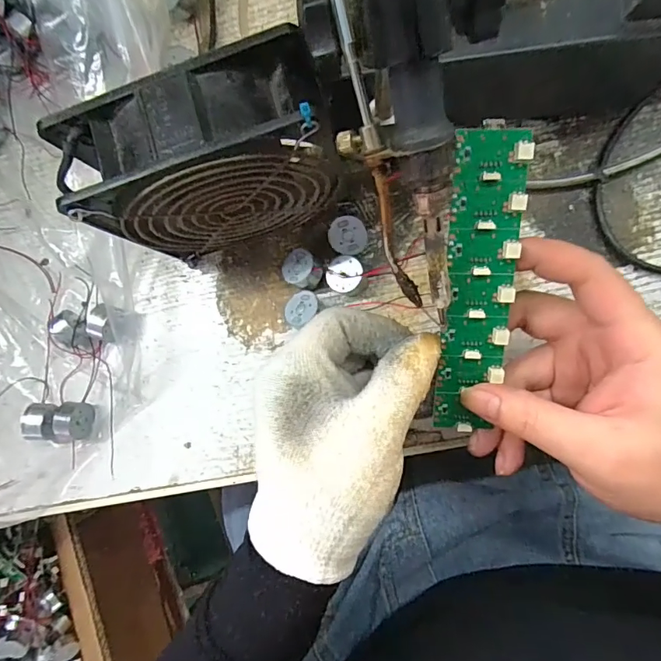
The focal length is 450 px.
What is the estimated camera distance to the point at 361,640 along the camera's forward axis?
36.0cm

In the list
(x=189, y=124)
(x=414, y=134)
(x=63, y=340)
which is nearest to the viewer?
(x=414, y=134)

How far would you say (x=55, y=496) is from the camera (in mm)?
303

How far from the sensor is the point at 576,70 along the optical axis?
267 millimetres

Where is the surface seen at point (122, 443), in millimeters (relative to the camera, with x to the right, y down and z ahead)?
(-141, 76, 304)

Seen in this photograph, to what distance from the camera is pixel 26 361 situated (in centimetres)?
32.0

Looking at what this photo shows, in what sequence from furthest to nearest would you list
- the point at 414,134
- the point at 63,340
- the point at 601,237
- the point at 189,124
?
the point at 63,340
the point at 601,237
the point at 189,124
the point at 414,134

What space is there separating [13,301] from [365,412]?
0.915ft

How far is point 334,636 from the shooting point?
34.4 centimetres

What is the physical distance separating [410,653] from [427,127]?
0.36 meters

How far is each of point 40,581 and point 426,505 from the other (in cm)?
39.5

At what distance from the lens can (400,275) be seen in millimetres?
199

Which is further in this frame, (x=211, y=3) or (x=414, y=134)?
(x=211, y=3)

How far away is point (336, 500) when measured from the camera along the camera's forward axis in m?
0.18

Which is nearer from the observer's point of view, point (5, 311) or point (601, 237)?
point (601, 237)

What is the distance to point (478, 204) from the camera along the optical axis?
19.4 cm

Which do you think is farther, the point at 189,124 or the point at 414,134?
the point at 189,124

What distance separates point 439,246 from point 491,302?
4.1cm

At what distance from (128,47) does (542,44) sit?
22.4 cm

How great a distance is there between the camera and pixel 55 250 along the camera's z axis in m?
0.31

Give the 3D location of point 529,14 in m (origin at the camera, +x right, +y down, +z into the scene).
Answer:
(0.095, -0.150, 0.214)

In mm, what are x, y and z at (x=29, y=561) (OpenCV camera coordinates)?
(-292, 224, 437)

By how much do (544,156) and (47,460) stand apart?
38.4cm
